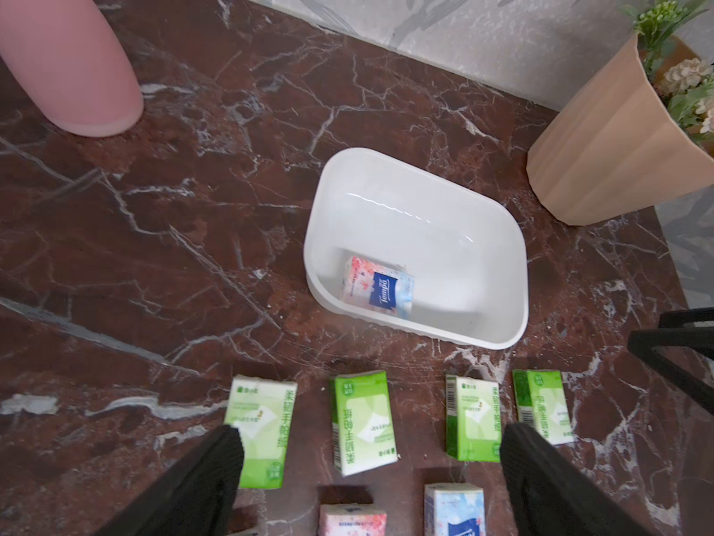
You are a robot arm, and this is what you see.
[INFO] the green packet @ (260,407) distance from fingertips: 18 cm
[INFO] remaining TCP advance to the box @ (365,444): 11 cm
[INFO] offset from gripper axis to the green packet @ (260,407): left 9 cm; down 12 cm
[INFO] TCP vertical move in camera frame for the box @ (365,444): down
